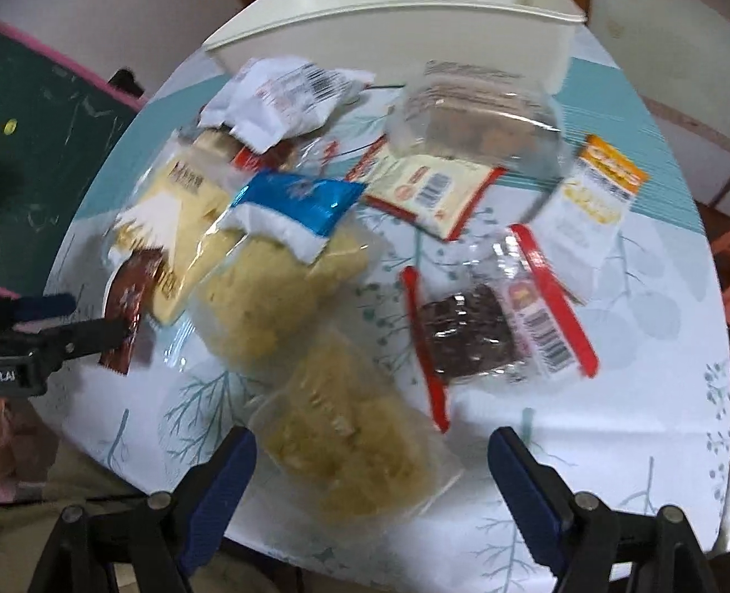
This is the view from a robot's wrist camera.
### Length of the straight line joining point (208, 228) and point (210, 134)? (Unit: inches) Number only.
5.2

### Which is nearer to us in this shot, point (611, 412) or point (300, 112)?
point (611, 412)

### Tell me how far into the scene point (565, 225) sits, measured from the camera. (Unit: inches) Number only.
5.8

